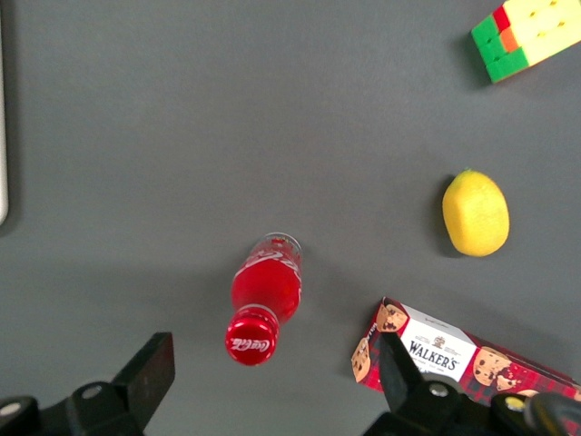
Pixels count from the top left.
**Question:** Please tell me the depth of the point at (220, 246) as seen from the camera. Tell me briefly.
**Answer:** Roughly 365 millimeters from the viewpoint.

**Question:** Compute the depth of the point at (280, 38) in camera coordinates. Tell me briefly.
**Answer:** About 337 millimeters.

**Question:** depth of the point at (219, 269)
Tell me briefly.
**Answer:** About 368 millimeters.

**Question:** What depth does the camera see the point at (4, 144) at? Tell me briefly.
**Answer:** Roughly 348 millimeters.

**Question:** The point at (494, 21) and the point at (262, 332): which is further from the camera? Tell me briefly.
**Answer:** Farther: the point at (494, 21)

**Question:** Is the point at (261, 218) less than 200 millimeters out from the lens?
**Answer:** No.

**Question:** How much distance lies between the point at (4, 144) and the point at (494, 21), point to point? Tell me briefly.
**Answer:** About 478 millimeters.

